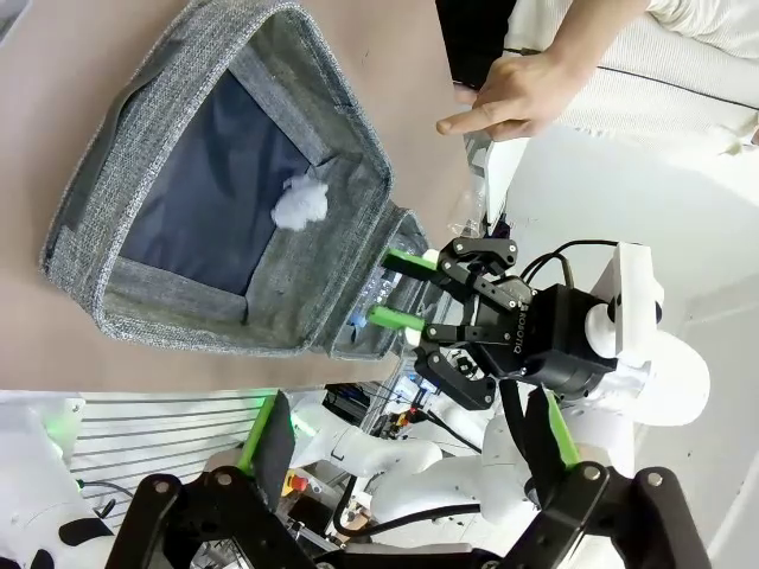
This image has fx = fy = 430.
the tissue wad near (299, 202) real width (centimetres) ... 5.3
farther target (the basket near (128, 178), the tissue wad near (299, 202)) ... tissue wad
